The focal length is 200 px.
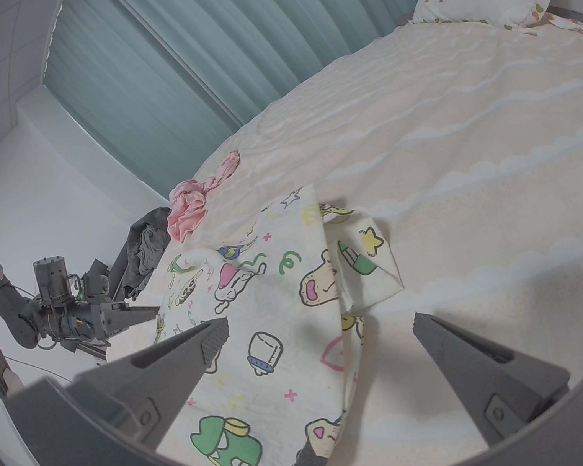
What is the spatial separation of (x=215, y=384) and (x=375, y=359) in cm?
13.5

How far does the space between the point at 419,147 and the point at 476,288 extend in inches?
5.50

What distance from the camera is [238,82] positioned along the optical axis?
117.8 cm

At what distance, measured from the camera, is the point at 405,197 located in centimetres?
14.1

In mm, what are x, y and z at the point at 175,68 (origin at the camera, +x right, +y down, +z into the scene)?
(-929, -1218, 1108)

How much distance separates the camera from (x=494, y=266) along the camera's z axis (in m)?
0.078

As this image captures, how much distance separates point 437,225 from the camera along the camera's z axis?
0.114 meters

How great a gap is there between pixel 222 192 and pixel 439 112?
1.672 feet

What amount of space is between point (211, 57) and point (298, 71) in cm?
63.2

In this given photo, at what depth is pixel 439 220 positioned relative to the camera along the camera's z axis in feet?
0.376

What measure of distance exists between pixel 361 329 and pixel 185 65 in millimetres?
1825

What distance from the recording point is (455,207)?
0.109 meters

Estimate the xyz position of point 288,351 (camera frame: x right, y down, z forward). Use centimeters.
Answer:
(-0.3, 7.5, 11.5)

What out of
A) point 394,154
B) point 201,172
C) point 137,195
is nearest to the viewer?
point 394,154

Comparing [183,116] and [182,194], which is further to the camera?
[183,116]

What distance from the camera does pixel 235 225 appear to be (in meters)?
0.325

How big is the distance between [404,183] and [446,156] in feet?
0.151

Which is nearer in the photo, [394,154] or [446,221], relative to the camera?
[446,221]

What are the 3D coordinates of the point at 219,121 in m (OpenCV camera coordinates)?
(-0.617, -0.906, 1.457)

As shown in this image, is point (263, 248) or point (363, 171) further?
point (363, 171)

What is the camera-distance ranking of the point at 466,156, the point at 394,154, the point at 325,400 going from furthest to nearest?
1. the point at 394,154
2. the point at 466,156
3. the point at 325,400

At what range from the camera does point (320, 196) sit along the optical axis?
21.7 cm

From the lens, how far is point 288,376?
11.2cm
